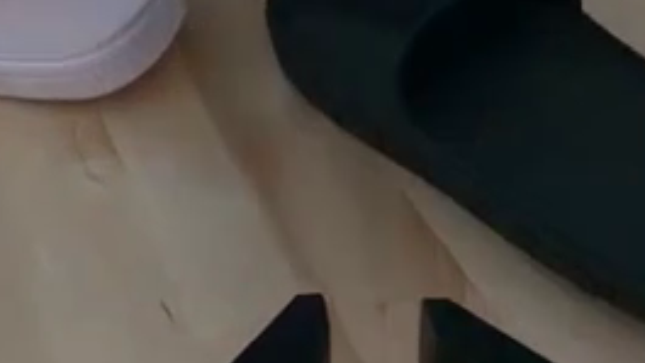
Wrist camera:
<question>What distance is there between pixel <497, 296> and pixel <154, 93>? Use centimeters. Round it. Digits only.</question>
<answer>18</answer>
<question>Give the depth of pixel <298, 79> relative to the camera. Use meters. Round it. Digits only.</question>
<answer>0.32</answer>
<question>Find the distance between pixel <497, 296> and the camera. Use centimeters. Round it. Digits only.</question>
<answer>27</answer>
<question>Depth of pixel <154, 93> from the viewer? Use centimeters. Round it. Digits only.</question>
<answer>36</answer>
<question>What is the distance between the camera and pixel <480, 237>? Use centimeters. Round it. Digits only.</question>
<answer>28</answer>
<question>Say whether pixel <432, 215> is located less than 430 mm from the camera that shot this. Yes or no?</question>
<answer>Yes</answer>
